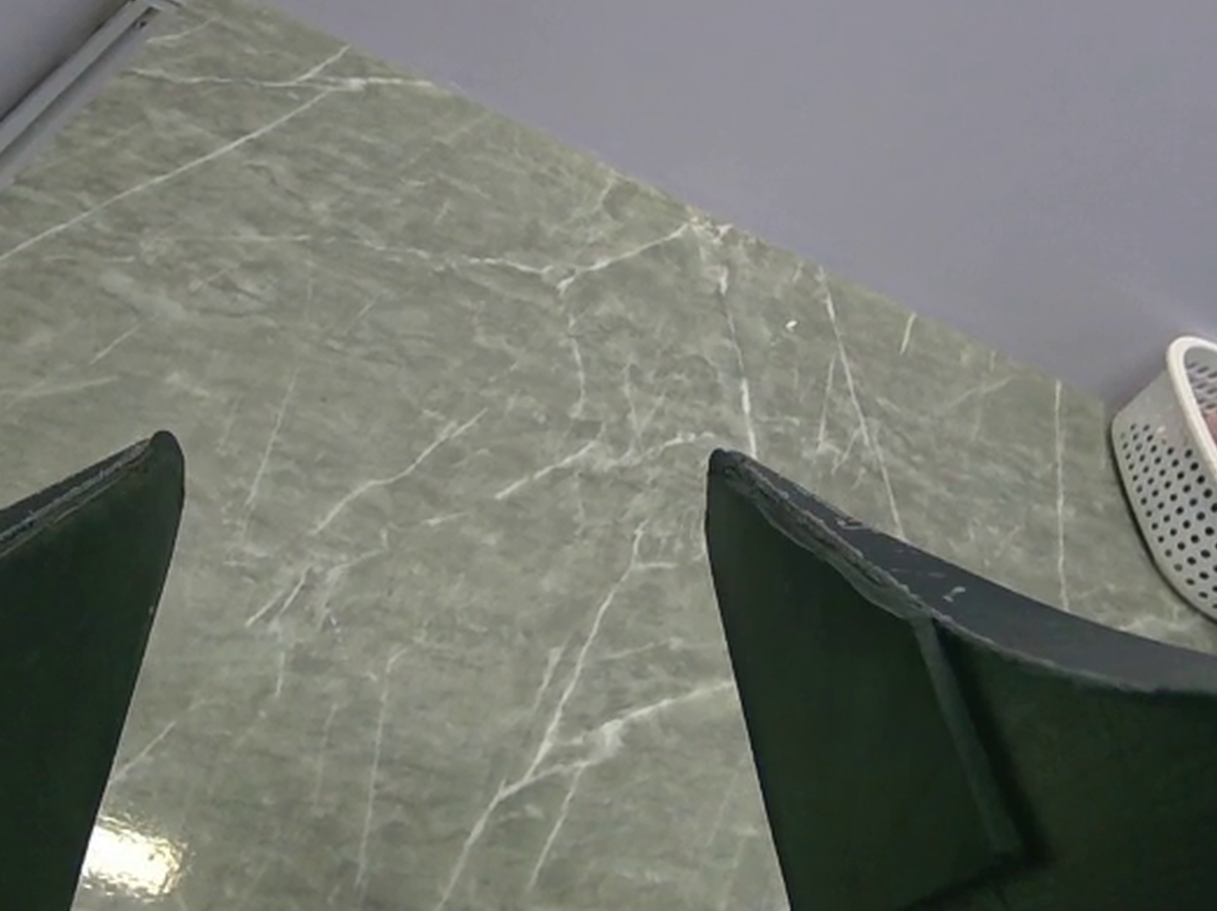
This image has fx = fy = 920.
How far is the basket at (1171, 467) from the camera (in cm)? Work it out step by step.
Actual size ≈ 17.8 cm
Edge pixels: (1169, 348), (1169, 581)
Apparent size = 581 - 348 = 233 px
Depth = focal length * actual size / apparent size = 920 * 17.8 / 233 = 70.3 cm
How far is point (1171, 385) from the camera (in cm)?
68.9
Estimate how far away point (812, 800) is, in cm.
10.1
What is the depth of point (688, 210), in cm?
72.9
